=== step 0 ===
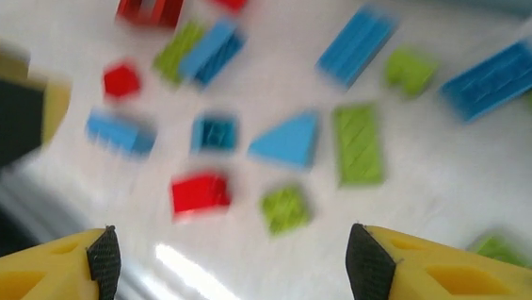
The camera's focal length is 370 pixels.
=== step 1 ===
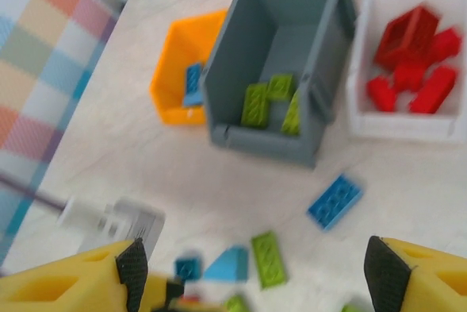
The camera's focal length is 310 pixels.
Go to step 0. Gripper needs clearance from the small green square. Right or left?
Left
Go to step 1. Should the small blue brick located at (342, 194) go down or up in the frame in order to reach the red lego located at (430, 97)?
Up
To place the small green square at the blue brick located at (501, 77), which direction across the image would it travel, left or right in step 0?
Right
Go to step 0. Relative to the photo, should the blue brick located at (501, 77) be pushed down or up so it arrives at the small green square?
Down
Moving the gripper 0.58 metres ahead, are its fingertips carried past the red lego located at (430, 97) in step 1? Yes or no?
Yes
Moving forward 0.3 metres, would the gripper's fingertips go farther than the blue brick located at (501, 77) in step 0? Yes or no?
Yes
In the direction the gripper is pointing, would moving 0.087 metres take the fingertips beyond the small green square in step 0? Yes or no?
No
